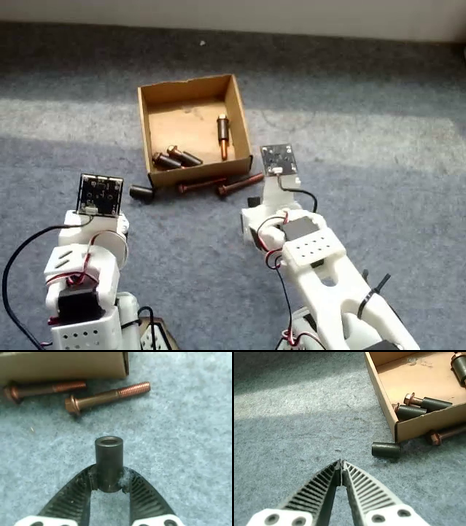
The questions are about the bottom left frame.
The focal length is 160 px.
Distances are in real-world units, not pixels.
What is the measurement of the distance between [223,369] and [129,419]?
3.59 inches

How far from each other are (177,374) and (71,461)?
124mm

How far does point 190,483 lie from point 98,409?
104 mm

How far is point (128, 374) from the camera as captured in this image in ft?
0.487

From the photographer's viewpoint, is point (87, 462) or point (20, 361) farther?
point (87, 462)

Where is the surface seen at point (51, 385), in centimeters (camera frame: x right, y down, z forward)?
(-6.2, -4.9, 14.8)

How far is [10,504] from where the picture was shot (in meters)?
0.157

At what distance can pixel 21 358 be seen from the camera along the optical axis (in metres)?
0.112

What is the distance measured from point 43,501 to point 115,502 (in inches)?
2.68

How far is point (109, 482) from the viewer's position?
0.108 m

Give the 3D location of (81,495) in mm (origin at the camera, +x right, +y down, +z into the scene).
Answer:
(-22, 32, 93)

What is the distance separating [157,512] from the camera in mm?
82

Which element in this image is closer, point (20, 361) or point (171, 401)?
point (20, 361)

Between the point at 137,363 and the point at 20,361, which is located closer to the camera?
the point at 20,361

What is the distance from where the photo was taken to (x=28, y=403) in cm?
15.9

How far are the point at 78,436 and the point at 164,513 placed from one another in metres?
0.101

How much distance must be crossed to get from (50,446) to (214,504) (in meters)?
0.154

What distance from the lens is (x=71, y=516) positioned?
79 mm

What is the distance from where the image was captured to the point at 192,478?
5.49 inches

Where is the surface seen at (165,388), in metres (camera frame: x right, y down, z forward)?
(0.040, -0.045, 0.145)

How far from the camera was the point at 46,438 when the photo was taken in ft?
0.510
